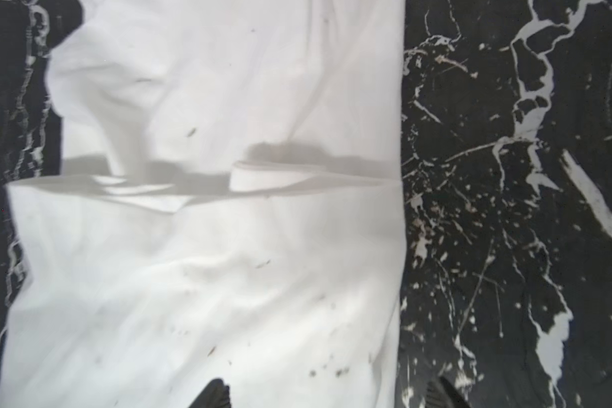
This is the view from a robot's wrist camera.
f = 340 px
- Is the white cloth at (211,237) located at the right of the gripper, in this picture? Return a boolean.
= false
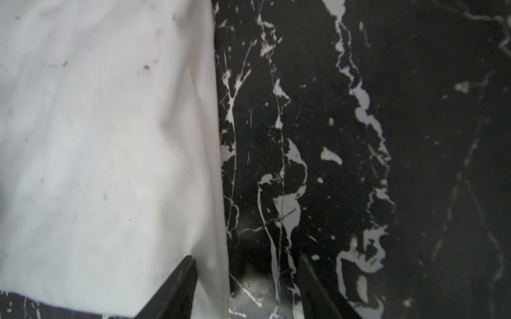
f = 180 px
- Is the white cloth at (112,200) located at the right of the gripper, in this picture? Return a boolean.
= false
